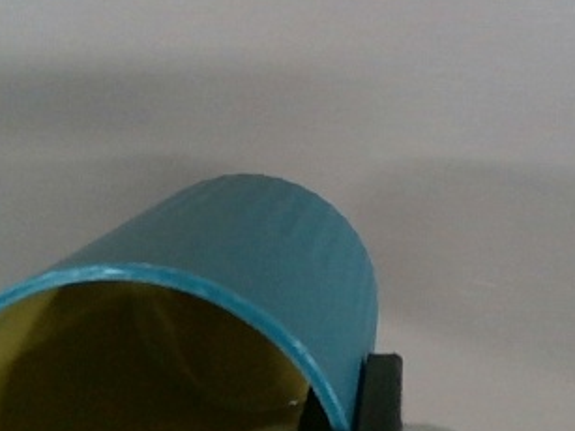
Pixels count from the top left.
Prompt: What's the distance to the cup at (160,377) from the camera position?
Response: 22.3 cm

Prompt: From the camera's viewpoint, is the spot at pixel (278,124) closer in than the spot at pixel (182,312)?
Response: no

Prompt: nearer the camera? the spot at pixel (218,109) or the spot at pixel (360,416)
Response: the spot at pixel (360,416)

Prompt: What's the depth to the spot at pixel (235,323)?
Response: 23.2 cm

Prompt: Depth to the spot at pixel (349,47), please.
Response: 29.1 cm

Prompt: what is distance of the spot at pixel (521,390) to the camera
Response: 31.7 cm

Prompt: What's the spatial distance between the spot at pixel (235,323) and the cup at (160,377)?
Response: 2.6 cm

